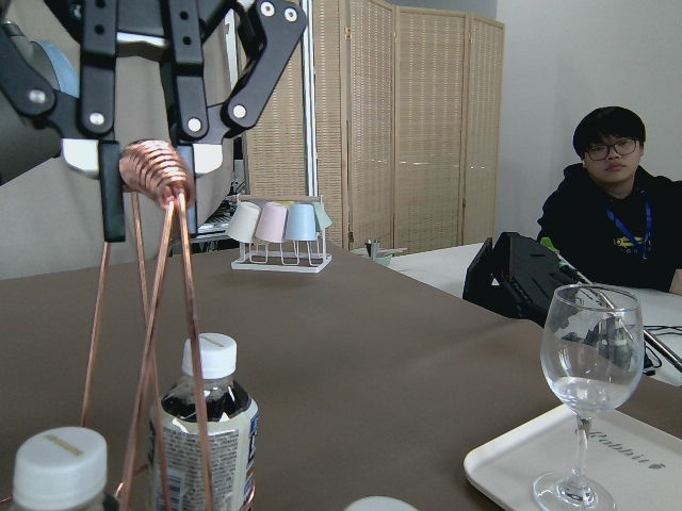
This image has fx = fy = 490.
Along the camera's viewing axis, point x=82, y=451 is 0.2 metres out.
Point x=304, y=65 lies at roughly 1.4 metres from the camera.
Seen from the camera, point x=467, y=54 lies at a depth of 2.3 metres.
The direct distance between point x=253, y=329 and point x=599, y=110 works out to 1.3 metres.
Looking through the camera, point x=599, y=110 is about 1.5 metres away.
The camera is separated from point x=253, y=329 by 0.9 metres.
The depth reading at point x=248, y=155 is 1.9 metres.
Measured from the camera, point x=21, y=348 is 0.8 metres away.
